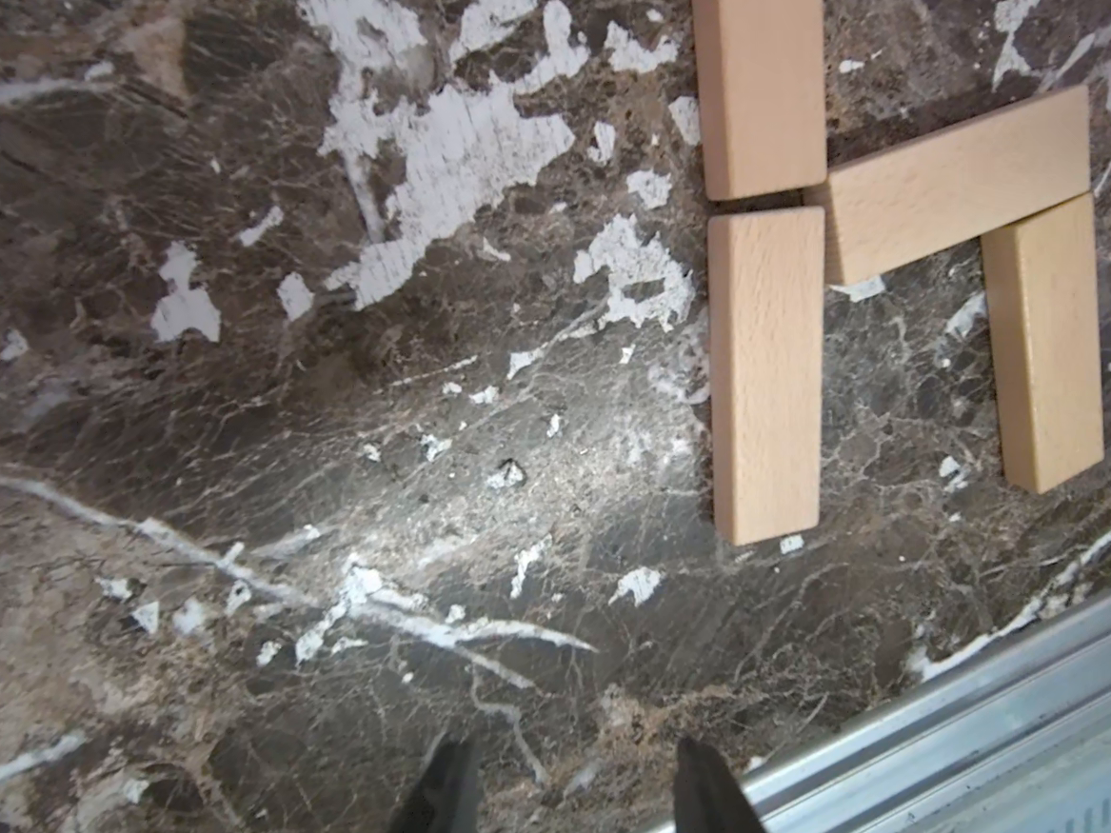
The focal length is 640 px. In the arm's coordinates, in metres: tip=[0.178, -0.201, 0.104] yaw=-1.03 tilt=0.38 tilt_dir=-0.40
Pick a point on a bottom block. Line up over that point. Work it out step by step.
Bottom block: pixel (766, 249)
Spot straight below the gripper: (478, 526)
Offset right in the image ≈ 0.075 m
Offset up in the image ≈ 0.071 m
Image right, in the arm's axes = (cos(yaw), sin(yaw)) = (cos(-1.03), sin(-1.03)) = (0.515, -0.857)
Image up, in the arm's axes = (-sin(yaw), cos(yaw)) = (0.857, 0.515)
Move = offset right × image right + offset up × image up = 0.075 × (0.515, -0.857) + 0.071 × (0.857, 0.515) = (0.099, -0.028) m
Target = tip + move = (0.178, -0.201) + (0.099, -0.028) = (0.277, -0.229) m
Distance to move = √(0.099² + (-0.028)²) = 0.103 m
Lined up before the move (within 0.02 m)? 0.103 ≥ 0.02, so no
